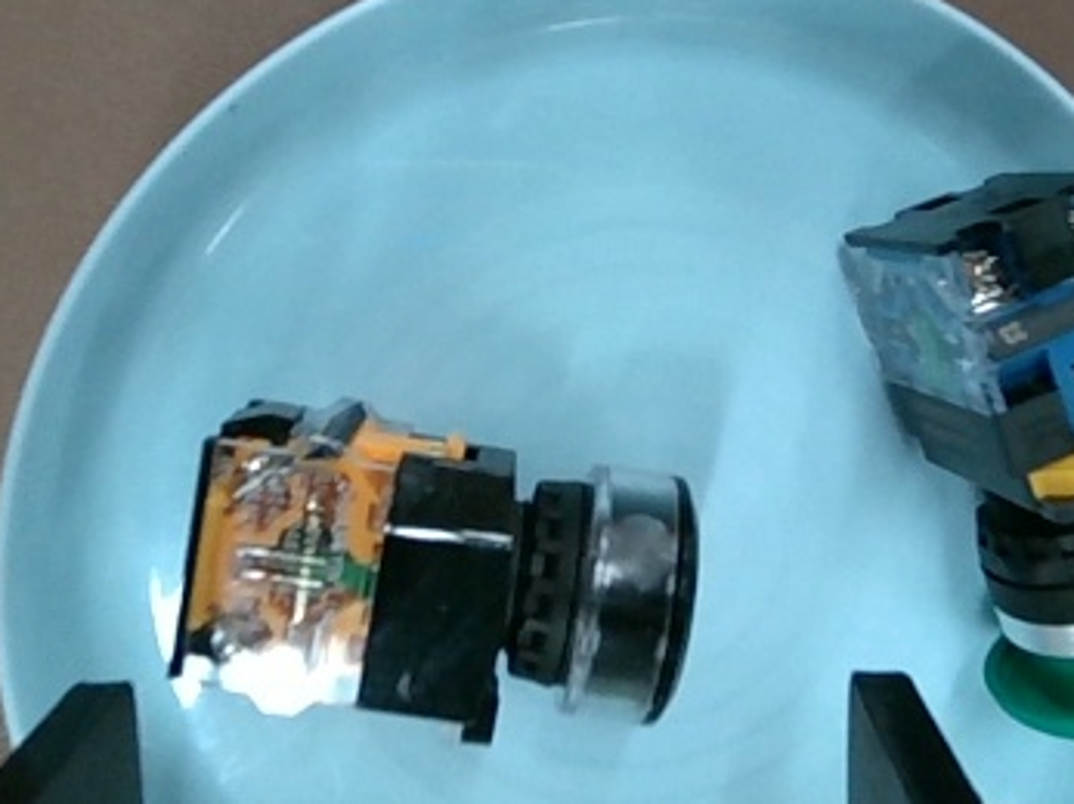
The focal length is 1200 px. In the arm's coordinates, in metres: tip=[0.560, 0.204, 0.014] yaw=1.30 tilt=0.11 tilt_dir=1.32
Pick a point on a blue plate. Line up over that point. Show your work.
Blue plate: pixel (537, 202)
Where the gripper would land: (500, 701)
Error right in the image ≈ 0.008 m
Error up in the image ≈ 0.067 m
Image right, in the arm's axes = (cos(yaw), sin(yaw)) = (cos(1.30), sin(1.30)) = (0.267, 0.964)
Image up, in the arm's axes = (-sin(yaw), cos(yaw)) = (-0.964, 0.267)
Move = error right · image right + error up · image up = 0.008 · (0.267, 0.964) + 0.067 · (-0.964, 0.267) = (-0.062, 0.026) m
New position = tip + move = (0.560, 0.204) + (-0.062, 0.026) = (0.498, 0.230) m
Length of the move = √((-0.062)² + 0.026²) = 0.067 m
Lined up already (within 0.02 m)? 0.067 ≥ 0.02, so no
